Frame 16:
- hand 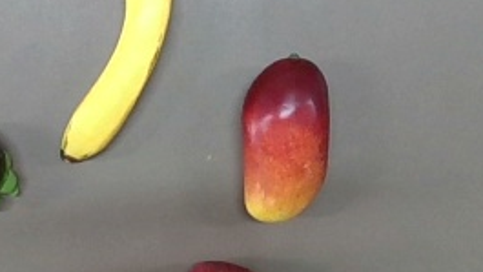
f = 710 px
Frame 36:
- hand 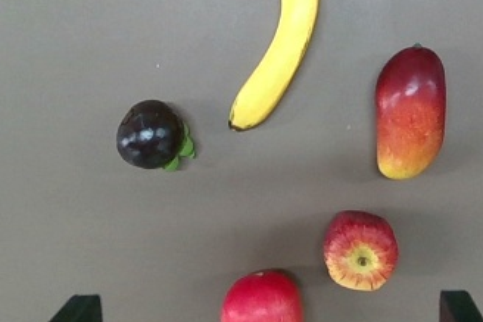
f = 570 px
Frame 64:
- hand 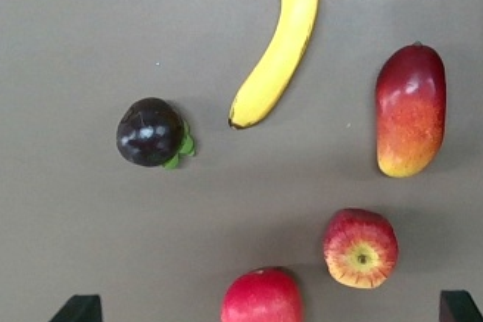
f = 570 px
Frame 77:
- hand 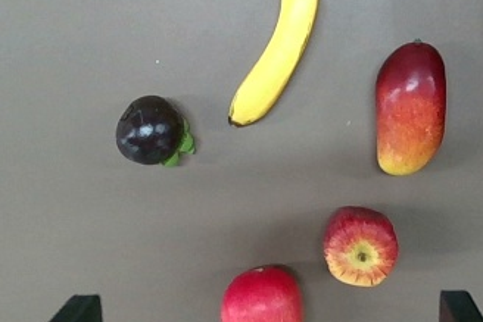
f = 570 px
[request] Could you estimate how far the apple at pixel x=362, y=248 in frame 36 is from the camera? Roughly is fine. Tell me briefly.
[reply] About 20 inches from the camera.
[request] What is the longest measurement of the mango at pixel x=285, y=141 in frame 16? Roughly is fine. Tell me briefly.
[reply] About 5 inches, I think.
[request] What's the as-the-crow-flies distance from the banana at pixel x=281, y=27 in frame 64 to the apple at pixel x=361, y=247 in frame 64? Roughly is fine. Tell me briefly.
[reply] approx 8 inches
